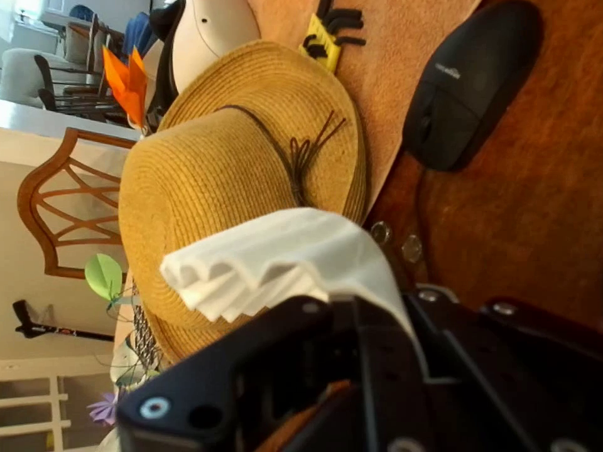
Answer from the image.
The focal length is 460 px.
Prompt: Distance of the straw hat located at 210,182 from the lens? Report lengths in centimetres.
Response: About 32.7 cm from the camera.

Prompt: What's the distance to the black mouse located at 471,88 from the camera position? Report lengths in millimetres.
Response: It's roughly 263 mm from the lens.

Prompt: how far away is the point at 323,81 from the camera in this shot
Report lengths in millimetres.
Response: The camera is 382 mm from the point at 323,81.

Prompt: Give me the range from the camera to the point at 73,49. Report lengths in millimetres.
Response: That's 2991 mm.

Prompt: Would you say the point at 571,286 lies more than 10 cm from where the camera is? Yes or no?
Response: Yes

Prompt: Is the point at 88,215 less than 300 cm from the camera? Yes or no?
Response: Yes

